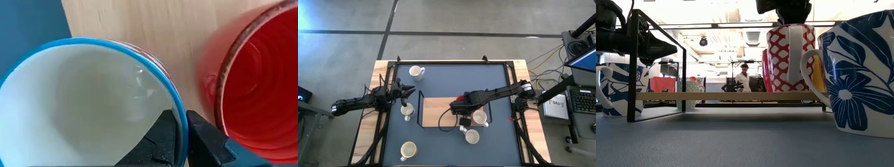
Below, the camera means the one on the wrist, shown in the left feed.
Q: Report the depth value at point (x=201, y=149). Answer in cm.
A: 7.3
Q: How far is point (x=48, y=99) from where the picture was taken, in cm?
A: 11.3
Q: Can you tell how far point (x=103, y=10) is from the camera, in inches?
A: 7.2
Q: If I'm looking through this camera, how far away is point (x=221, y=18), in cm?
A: 18.2
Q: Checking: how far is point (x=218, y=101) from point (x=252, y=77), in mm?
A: 98
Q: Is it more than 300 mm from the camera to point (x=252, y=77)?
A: no
